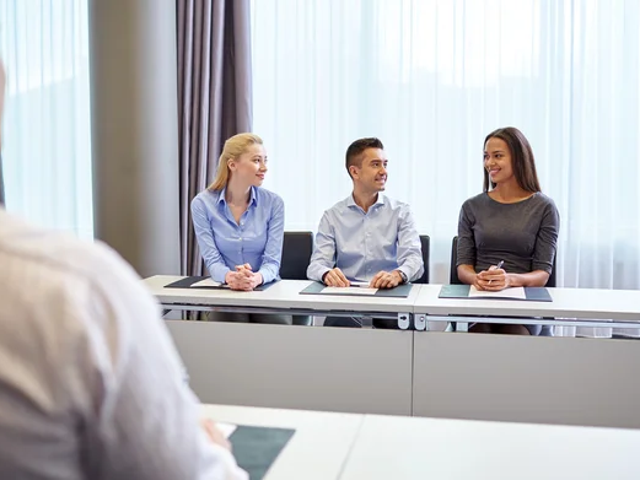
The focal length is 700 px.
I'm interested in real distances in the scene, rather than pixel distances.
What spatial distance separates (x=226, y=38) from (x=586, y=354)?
298 centimetres

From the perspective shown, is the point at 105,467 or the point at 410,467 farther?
the point at 410,467

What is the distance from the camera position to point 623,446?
3.72 feet

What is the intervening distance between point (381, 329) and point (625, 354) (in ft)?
2.71

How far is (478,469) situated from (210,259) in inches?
88.7

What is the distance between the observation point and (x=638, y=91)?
393cm

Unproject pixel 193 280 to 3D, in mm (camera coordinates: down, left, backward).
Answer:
(177, 551, -3065)

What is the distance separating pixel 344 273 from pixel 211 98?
1628 millimetres

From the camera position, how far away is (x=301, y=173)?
14.4 feet

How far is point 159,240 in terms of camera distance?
4.00 metres

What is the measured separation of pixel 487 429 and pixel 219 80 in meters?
3.47

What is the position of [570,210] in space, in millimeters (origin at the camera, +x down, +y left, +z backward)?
(-170, -1448, -4042)

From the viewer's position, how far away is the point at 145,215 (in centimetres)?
394

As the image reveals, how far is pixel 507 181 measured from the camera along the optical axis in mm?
3199

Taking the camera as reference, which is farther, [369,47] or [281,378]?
[369,47]

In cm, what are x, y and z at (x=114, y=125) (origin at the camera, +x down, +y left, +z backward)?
(-63, 114, -390)

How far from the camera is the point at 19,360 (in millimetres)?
458

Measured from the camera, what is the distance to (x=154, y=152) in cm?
393

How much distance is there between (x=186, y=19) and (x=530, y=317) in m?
2.90

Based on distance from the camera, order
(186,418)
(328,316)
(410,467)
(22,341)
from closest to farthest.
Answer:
(22,341) → (186,418) → (410,467) → (328,316)

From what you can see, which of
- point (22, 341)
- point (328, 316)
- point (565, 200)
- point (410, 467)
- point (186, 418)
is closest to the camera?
point (22, 341)

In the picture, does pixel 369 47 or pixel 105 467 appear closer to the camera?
pixel 105 467

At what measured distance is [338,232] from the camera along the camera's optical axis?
3355mm
